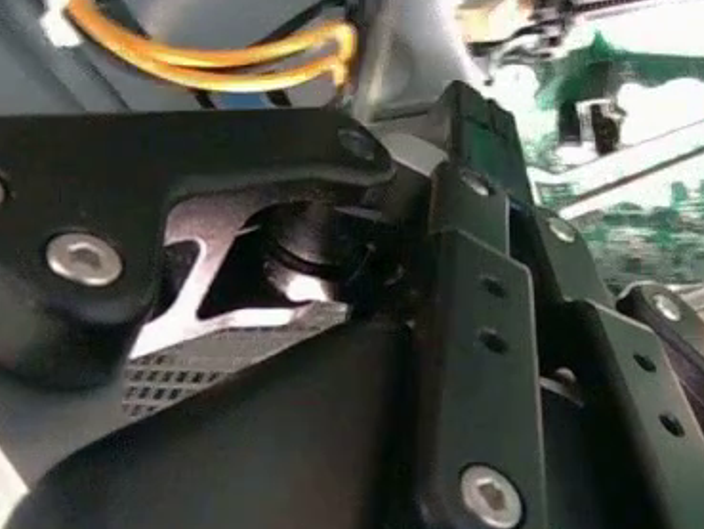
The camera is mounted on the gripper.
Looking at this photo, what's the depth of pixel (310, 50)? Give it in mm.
124 millimetres

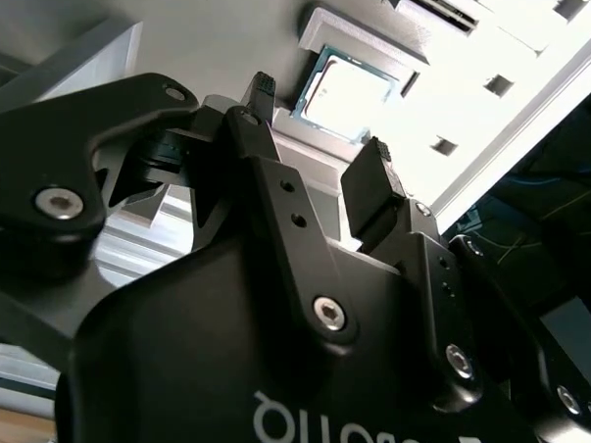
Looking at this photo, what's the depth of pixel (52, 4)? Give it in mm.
167 millimetres

